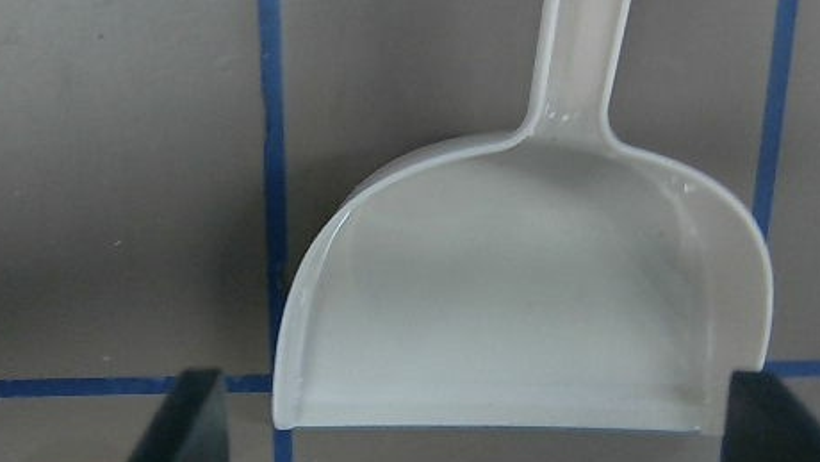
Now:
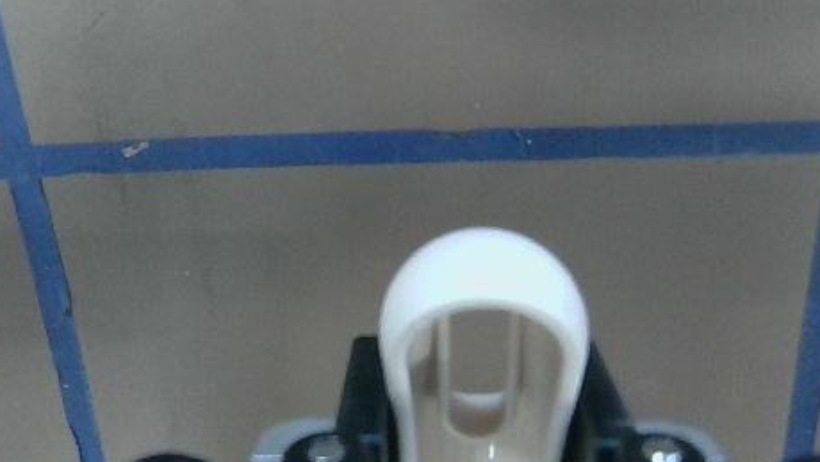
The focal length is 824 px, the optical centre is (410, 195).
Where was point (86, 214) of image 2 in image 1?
out of view
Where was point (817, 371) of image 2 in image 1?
[785, 52]
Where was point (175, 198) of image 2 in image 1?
out of view
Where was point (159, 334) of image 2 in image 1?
[342, 8]
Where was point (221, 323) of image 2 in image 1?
[388, 1]
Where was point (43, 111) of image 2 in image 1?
out of view
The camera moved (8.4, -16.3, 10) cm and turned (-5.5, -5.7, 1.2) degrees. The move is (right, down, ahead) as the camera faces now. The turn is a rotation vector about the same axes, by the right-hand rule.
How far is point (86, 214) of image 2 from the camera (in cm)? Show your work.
Same point in image 1: out of view, so can't triangulate
Depth by eye ≈ 24.9 cm
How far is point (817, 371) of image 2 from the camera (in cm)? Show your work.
Same point in image 1: (785, 52)
Lens distortion: small
Without the rotation = (785, 52) rotated by (5.5, 5.7, -1.2) degrees = (895, -51)
Parallax in y = -51 − 371 = -422 px
Pixels from centre = -51 − 195 = -246 px
Depth = (focal length × move down − pixels from centre × move ahead) ÷ parallax = (824 × (-16.3) − (-246) × 10) ÷ (-422) = (-13431.2 − (-2460)) ÷ (-422) = -10971.2 ÷ (-422) = 26.0 cm
